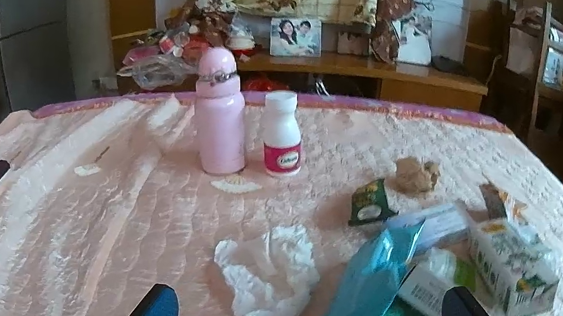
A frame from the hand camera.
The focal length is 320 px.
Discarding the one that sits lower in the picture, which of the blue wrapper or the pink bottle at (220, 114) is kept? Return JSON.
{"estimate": "the pink bottle"}
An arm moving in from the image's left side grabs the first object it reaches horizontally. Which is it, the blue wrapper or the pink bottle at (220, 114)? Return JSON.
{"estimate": "the pink bottle"}
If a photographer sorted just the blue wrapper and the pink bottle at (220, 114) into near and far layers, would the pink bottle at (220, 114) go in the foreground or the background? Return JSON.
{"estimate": "the background"}
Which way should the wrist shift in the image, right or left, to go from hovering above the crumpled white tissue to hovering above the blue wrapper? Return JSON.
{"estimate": "right"}
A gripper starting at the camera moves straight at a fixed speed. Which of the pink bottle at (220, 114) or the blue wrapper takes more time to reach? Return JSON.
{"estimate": "the pink bottle"}
